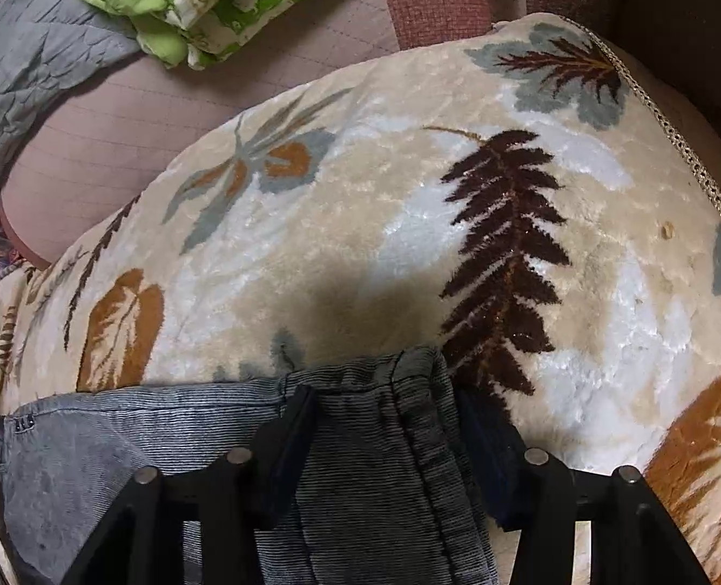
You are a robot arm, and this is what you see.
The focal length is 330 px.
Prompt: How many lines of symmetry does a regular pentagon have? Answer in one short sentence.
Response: A regular pentagon has five lines of symmetry.

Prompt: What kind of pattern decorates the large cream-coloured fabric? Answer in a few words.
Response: Brown and grey-green leaves

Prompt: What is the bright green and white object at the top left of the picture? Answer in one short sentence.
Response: It is a crumpled piece of patterned fabric.

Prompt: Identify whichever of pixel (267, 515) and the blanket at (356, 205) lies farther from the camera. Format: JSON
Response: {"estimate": "blanket at (356, 205)"}

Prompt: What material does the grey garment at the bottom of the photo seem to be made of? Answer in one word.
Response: Denim

